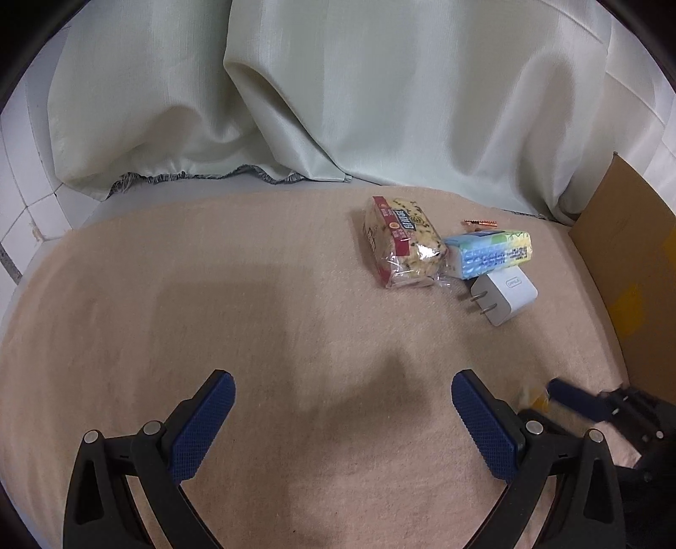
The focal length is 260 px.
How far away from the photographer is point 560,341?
0.556 feet

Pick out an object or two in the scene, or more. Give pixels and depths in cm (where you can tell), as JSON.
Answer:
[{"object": "pale curtain", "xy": [338, 85], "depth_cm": 19.2}, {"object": "blue-yellow tissue pack", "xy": [490, 253], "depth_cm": 15.8}, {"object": "cardboard box", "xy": [634, 253]}, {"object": "snack bag", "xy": [402, 247], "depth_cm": 16.5}, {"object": "white charger", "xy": [505, 297], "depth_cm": 16.1}, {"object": "table", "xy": [211, 295], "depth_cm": 17.0}]

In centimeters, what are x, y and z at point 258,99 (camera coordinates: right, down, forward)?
(-7.6, -17.7, 17.5)

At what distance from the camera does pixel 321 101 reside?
201 millimetres

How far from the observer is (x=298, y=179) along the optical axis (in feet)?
0.874

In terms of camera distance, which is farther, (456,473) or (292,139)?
(292,139)

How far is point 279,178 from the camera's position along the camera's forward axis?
0.881ft

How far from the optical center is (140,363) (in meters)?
0.132

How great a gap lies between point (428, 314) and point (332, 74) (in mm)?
234

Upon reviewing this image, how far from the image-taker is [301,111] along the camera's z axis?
200 mm

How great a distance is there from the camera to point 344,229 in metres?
0.223

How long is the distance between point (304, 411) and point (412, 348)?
78mm

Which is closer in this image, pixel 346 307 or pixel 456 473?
pixel 456 473

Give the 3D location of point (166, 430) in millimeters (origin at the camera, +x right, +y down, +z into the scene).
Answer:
(-56, 43, 60)

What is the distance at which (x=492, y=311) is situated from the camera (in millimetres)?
174

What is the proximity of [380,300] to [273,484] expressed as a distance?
0.445ft

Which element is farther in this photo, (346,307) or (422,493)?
(346,307)

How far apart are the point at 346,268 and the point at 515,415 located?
0.502 ft
